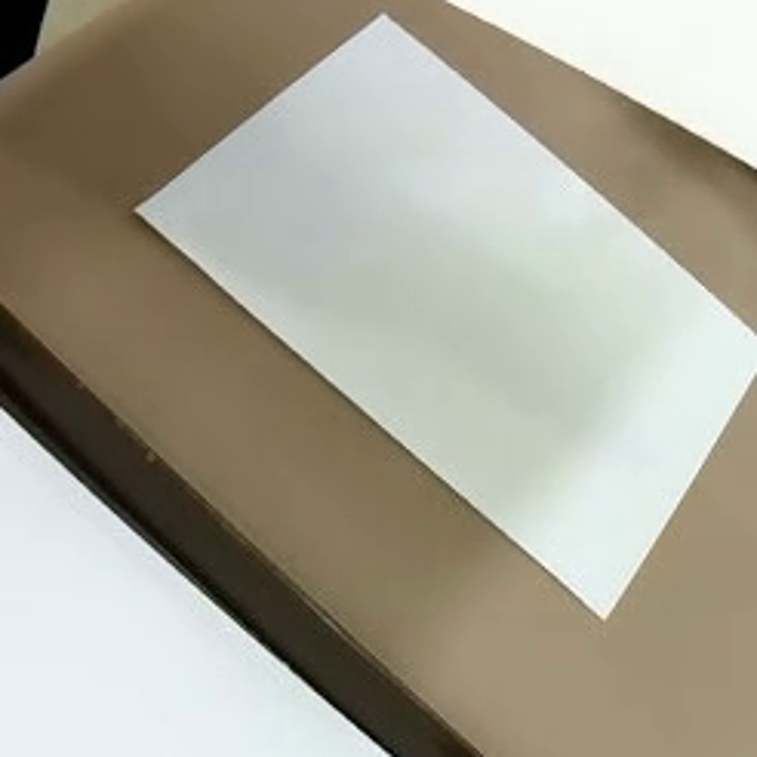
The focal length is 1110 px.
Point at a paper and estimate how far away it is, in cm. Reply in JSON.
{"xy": [376, 216], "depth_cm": 55.1}
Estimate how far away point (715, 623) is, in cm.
53.6
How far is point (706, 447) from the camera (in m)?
0.57
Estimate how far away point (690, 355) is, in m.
0.59
